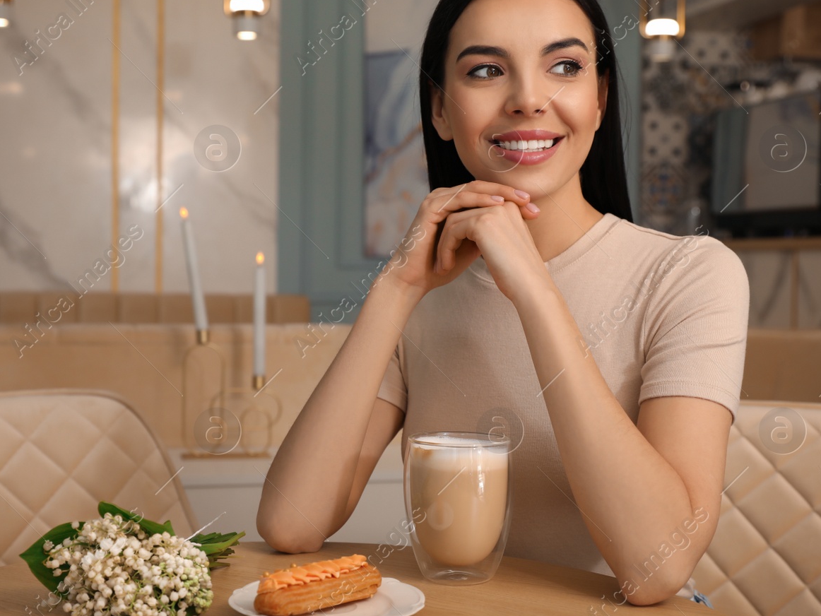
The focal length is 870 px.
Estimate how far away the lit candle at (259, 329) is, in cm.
195.6
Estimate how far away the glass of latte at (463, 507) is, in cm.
89.2
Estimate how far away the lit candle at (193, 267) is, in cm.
202.1
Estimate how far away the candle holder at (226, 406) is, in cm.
201.4
